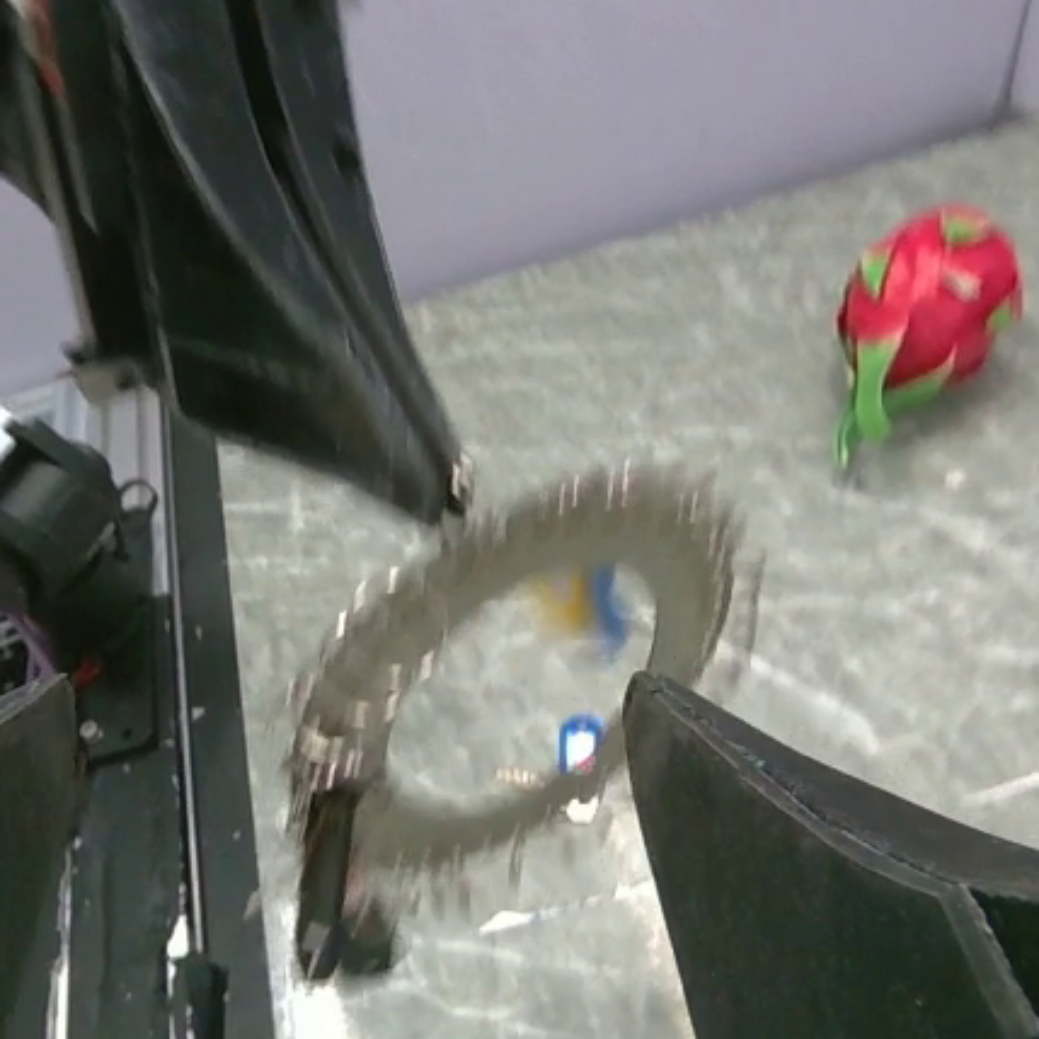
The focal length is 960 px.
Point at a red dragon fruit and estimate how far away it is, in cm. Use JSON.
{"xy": [931, 296], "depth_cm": 53.4}
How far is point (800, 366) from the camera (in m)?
0.629
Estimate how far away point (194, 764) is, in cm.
53.6
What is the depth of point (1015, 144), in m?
0.732
